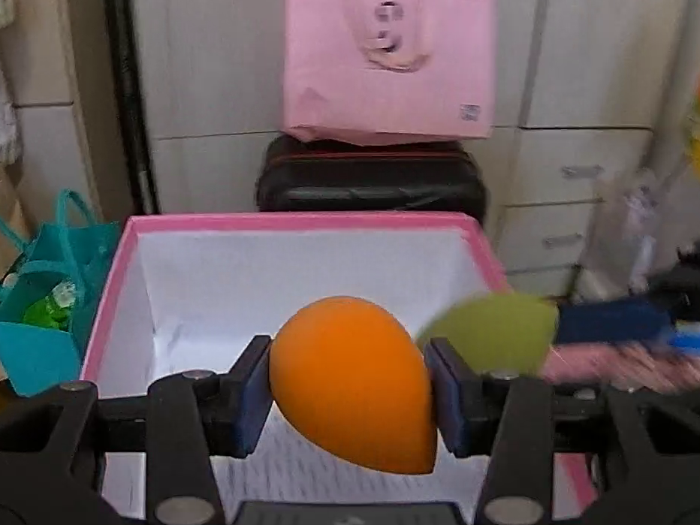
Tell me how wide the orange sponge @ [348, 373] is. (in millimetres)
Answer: About 37 mm, judging by the image.
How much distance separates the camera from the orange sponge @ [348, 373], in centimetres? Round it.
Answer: 12 cm from the camera.
